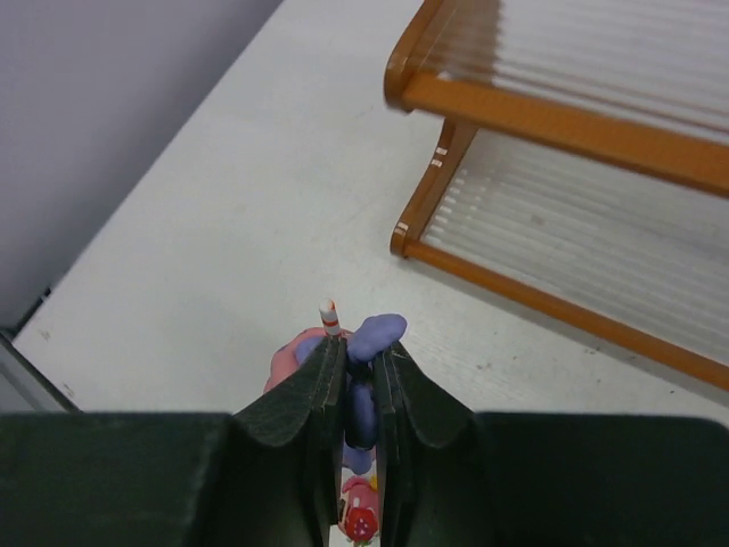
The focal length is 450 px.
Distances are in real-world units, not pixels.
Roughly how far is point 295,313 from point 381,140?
0.613ft

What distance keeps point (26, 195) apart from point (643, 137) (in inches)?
20.73

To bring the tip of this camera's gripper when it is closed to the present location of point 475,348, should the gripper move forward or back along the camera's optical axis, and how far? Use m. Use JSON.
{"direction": "forward", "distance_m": 0.195}

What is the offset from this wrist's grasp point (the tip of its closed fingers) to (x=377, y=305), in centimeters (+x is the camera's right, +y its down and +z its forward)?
(1.6, 1.0, 22.6)

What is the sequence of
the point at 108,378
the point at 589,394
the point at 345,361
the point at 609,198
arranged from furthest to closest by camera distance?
the point at 108,378 → the point at 609,198 → the point at 589,394 → the point at 345,361

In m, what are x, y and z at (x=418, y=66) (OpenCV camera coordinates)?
(0.032, -0.115, 0.250)

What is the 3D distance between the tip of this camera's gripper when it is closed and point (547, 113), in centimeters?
15.5

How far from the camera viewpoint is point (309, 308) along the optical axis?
0.39 m

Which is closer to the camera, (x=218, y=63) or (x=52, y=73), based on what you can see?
(x=52, y=73)

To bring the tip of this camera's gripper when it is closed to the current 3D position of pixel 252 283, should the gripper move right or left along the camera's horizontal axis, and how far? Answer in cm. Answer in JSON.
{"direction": "left", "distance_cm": 9.8}

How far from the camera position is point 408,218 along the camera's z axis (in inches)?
13.93

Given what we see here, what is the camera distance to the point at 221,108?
50.5 cm

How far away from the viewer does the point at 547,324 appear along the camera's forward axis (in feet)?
1.11

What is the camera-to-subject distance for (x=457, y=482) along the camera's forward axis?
0.129ft

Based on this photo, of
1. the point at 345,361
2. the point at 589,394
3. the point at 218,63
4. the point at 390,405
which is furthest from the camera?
the point at 218,63

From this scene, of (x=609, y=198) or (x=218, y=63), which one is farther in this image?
(x=218, y=63)

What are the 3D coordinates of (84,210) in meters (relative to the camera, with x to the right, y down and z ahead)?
(-0.313, -0.070, 0.502)

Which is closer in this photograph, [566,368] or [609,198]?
[566,368]

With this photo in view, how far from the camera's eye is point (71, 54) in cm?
42.4

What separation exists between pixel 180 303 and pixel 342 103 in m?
0.26

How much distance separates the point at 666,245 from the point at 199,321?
0.39m

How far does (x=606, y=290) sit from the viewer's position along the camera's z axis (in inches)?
13.30

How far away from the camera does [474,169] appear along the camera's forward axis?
40.0 cm

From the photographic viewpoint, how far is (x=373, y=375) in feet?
0.41

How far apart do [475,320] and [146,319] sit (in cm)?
30.2

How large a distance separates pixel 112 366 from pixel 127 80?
0.30 m

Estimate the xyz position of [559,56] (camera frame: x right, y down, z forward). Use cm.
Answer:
(18.2, -19.8, 40.8)
